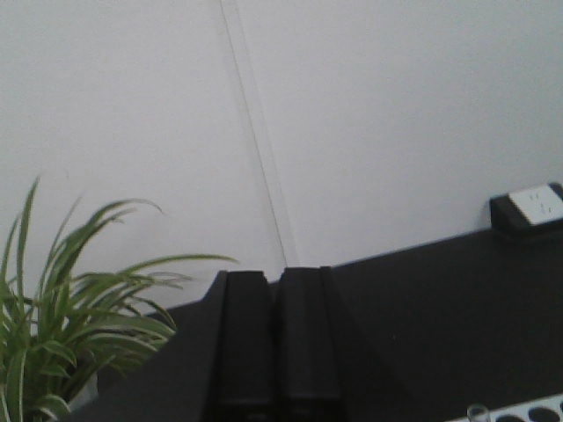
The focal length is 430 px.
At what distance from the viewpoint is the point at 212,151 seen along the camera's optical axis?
82.9cm

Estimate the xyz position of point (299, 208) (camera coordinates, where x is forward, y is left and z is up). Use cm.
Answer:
(87.9, -5.8, -3.3)

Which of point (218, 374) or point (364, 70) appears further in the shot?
point (364, 70)

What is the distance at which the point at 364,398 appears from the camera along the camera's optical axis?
71mm

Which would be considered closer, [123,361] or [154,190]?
[123,361]

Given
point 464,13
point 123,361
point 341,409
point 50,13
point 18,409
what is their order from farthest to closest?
point 464,13 → point 50,13 → point 123,361 → point 18,409 → point 341,409

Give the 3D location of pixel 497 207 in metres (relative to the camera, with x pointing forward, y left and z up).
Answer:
(0.884, -0.457, -0.029)

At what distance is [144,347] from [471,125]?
721mm

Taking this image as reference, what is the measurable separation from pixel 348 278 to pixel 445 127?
0.355 metres

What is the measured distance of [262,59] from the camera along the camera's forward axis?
2.612 ft

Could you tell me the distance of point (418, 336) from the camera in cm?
63.3

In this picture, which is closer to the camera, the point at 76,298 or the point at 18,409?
the point at 18,409

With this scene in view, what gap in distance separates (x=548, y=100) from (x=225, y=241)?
703 millimetres

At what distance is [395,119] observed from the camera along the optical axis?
33.47 inches

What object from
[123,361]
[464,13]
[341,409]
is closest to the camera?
[341,409]

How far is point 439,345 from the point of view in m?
0.606

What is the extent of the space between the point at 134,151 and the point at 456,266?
624 mm

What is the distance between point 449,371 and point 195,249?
508 mm

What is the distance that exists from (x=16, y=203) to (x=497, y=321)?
83.7 centimetres

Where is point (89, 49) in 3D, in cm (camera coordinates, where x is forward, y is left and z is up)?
(76.3, 31.6, 24.9)

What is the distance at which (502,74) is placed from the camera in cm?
84.8

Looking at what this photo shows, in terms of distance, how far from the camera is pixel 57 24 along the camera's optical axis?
74.8 cm

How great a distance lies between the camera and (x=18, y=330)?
0.478 meters
